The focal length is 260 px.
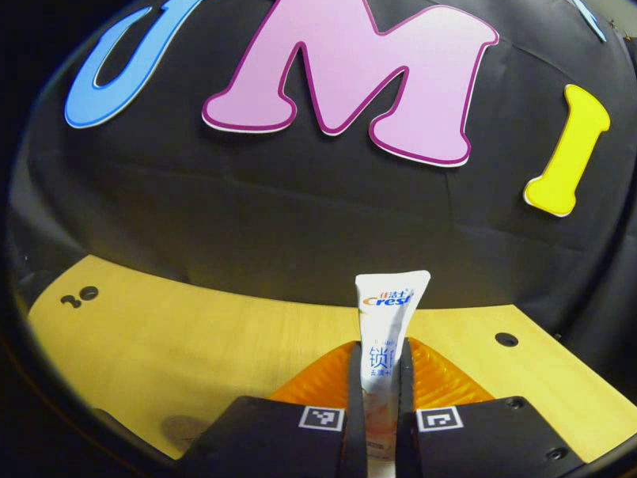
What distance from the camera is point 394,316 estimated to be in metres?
0.131

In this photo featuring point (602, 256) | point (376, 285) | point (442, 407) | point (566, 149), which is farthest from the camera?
point (602, 256)

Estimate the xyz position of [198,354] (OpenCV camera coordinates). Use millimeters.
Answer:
(-190, 186, 309)

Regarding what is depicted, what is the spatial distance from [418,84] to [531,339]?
0.625m

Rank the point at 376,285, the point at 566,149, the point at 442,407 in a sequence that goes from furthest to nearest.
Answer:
1. the point at 566,149
2. the point at 376,285
3. the point at 442,407

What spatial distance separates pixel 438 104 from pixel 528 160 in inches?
7.89

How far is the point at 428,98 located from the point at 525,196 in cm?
26.2

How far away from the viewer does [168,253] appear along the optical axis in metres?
0.419

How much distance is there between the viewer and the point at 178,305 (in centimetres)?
40.1

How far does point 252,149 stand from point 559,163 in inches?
20.75

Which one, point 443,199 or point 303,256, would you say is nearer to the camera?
point 443,199

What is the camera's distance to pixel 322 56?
0.819ft

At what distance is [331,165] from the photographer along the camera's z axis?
13.07 inches

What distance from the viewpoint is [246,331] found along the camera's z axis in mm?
378

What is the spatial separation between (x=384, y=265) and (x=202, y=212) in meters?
0.316

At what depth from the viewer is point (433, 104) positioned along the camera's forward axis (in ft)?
0.906

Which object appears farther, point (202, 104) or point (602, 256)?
point (602, 256)

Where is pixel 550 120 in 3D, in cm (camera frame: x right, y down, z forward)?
(38.6, -24.3, 25.4)

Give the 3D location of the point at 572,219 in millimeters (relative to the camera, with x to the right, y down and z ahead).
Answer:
(538, -45, 338)

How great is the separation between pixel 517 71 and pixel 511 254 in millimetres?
402

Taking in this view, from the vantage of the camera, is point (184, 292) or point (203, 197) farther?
point (184, 292)

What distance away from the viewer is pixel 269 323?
407 mm

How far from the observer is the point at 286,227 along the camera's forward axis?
38.4 centimetres
